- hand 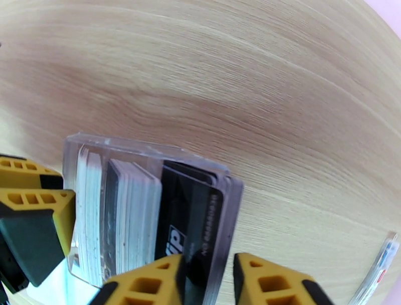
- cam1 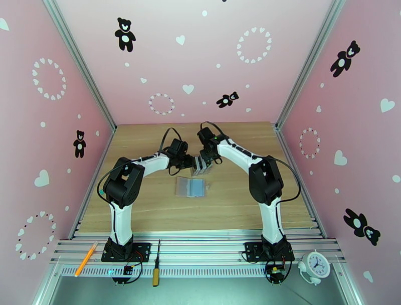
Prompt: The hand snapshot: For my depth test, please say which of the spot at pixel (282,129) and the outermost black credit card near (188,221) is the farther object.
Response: spot at pixel (282,129)

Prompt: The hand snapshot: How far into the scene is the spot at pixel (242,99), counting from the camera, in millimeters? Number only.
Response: 162

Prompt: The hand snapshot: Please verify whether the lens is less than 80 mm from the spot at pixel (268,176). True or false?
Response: False

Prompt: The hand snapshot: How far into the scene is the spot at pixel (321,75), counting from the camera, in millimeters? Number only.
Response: 168

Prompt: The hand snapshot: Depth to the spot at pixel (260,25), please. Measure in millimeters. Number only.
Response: 158

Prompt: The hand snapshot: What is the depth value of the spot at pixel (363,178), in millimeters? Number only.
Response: 182

